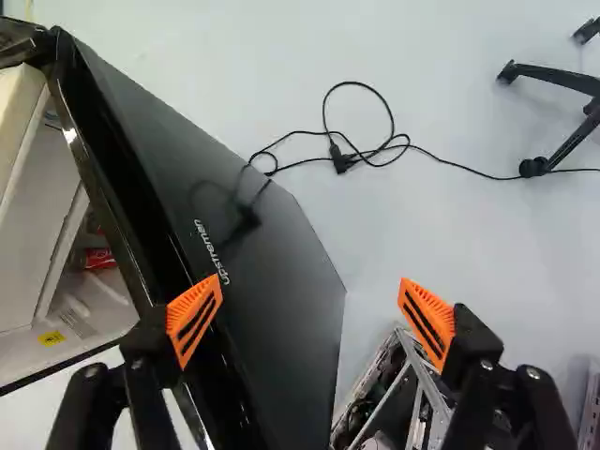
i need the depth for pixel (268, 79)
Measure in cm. 100.3
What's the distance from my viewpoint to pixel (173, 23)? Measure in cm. 110.8
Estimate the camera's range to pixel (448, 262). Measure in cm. 86.0
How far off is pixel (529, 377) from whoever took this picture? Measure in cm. 9.7
